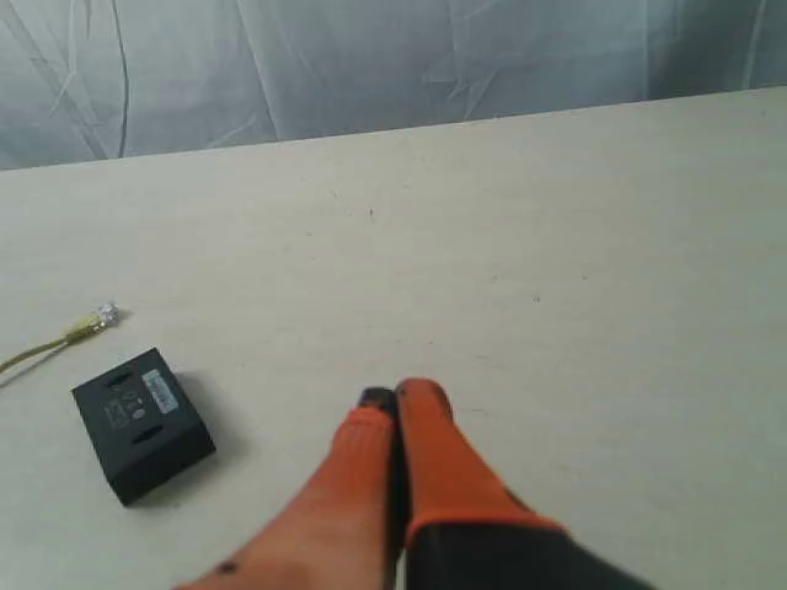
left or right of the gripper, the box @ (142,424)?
left
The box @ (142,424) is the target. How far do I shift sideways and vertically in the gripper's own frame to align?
left 5.3 inches; down 4.7 inches
